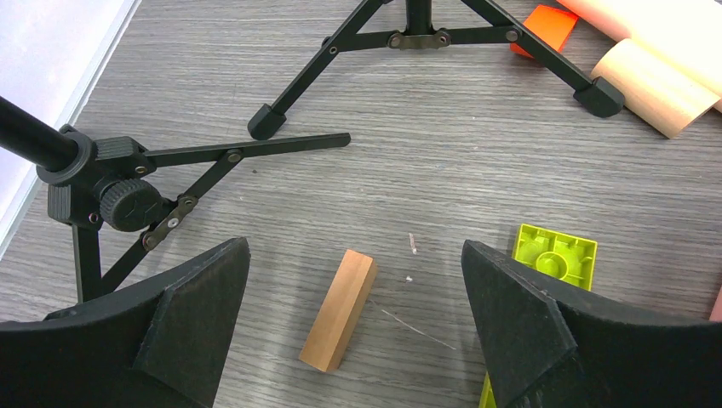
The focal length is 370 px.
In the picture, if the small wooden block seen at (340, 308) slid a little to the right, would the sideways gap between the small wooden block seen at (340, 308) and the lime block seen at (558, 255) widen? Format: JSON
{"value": "no"}
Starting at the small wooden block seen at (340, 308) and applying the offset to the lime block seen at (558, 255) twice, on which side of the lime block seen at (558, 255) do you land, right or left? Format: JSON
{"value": "right"}
